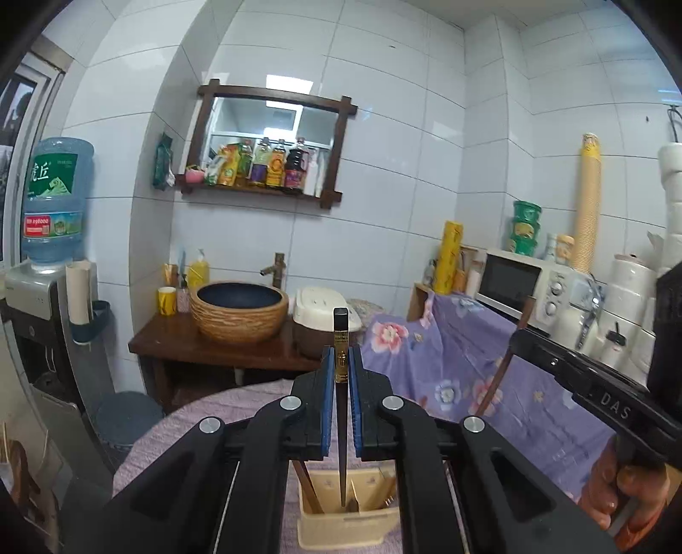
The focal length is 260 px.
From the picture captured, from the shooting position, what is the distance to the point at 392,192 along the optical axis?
4.149 feet

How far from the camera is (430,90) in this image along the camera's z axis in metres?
1.156

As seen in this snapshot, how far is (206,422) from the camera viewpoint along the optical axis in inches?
2.60

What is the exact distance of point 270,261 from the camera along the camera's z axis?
1191 mm

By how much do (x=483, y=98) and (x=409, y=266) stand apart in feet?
3.741

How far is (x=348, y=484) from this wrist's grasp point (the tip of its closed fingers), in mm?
272

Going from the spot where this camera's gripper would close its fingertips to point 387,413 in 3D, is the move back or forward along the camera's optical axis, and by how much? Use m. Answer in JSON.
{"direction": "back", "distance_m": 0.058}

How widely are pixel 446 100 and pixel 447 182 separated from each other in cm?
54.6

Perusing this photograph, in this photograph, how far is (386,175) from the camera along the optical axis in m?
1.236

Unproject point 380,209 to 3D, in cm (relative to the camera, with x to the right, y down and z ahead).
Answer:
(19.1, -38.5, 127.2)

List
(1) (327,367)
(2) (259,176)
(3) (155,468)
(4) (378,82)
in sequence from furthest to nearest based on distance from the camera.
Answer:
1. (4) (378,82)
2. (2) (259,176)
3. (1) (327,367)
4. (3) (155,468)

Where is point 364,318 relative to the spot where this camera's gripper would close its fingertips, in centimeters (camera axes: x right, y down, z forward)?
(9.2, 9.8, 93.9)

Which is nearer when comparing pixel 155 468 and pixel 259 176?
pixel 155 468

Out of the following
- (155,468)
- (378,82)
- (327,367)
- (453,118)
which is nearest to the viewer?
(155,468)

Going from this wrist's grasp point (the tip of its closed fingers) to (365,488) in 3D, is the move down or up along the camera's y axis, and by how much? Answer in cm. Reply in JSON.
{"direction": "down", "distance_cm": 24.7}

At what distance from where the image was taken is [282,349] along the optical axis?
87.3 centimetres

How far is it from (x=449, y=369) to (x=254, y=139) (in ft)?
4.388

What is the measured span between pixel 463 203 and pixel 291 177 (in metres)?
0.954

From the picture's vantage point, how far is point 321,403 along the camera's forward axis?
0.264 ft

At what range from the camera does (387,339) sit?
3.006ft

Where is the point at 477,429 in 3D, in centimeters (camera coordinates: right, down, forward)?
(3.9, 4.2, 6.0)

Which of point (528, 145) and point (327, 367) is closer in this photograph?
point (327, 367)

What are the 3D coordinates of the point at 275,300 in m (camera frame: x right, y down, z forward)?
(-0.271, 0.057, 1.045)

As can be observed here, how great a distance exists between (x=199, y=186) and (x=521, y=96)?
1.756 m

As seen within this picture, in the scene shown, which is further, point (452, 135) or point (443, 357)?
point (452, 135)

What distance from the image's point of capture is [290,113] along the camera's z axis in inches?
40.66

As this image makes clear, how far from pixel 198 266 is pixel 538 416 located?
141.2 cm
